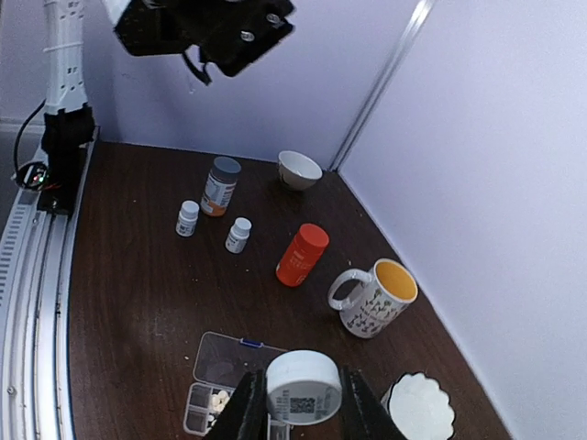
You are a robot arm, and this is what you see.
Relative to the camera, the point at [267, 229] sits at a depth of 25 in.
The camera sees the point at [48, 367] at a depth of 10 in.
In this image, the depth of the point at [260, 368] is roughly 14 in.
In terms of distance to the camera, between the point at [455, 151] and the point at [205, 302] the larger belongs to the point at [455, 151].
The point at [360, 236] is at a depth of 30 in.
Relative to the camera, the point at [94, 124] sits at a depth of 17 in.
